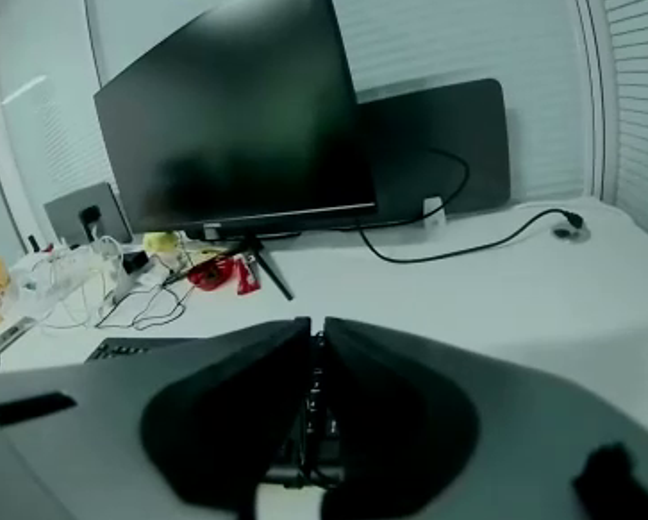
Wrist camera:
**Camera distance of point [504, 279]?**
Somewhere near 33.0 centimeters.

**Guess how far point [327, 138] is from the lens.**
Roughly 32.6 centimeters.

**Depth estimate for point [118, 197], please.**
It's 79.9 centimeters away.

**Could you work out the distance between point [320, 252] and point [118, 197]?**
Best guess: 78.7 centimeters.

